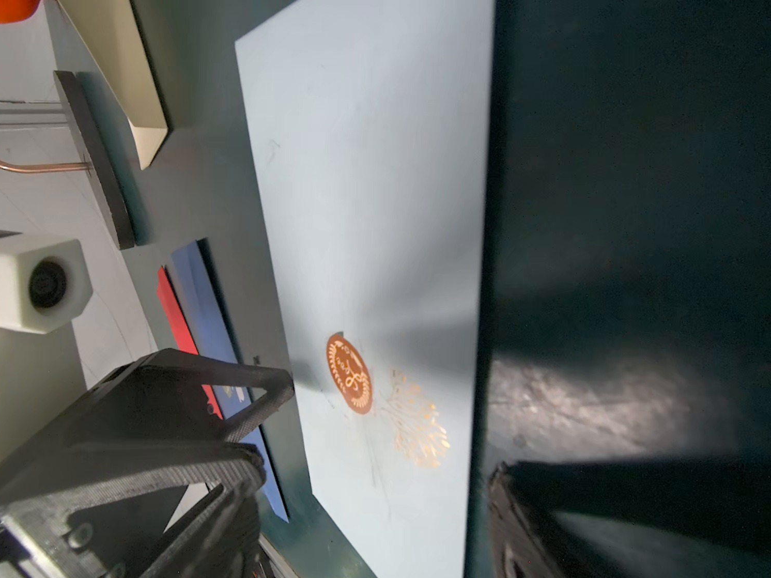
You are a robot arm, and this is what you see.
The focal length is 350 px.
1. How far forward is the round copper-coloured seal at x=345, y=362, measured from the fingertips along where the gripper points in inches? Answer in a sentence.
Ignoring sideways offset, the round copper-coloured seal at x=345, y=362 is ahead of the fingertips along the gripper's pointing direction by 2.0 inches.
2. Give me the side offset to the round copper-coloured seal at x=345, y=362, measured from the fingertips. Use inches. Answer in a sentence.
The left-right offset of the round copper-coloured seal at x=345, y=362 with respect to the end effector is 0.4 inches to the left.
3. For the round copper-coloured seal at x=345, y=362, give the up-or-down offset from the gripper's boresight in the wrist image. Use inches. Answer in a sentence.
The end-effector-frame vertical offset from the gripper line to the round copper-coloured seal at x=345, y=362 comes out to 0.3 inches up.
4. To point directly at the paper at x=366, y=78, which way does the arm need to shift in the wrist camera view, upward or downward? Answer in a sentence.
For the fingers to point right at the paper at x=366, y=78, the wrist-cam view says move up.
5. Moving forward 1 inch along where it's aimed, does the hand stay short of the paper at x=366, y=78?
yes
